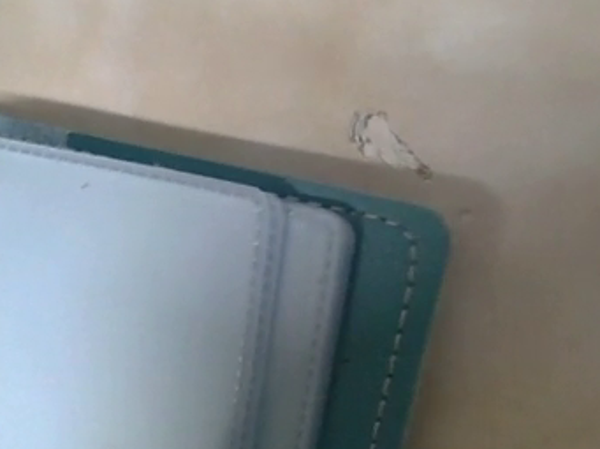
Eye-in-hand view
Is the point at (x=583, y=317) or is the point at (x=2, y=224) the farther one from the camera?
the point at (x=2, y=224)
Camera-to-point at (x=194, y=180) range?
3.7 inches
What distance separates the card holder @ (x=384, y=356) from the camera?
3.5 inches
